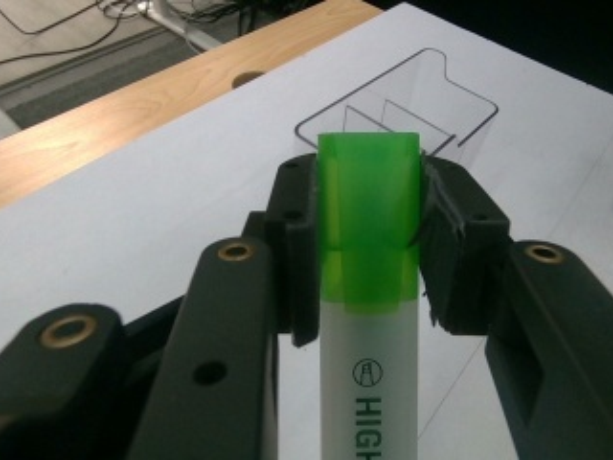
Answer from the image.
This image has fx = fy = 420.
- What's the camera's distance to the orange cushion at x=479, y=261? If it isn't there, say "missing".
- missing
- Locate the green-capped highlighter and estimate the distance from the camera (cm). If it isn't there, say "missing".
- x=370, y=288, 9.5 cm
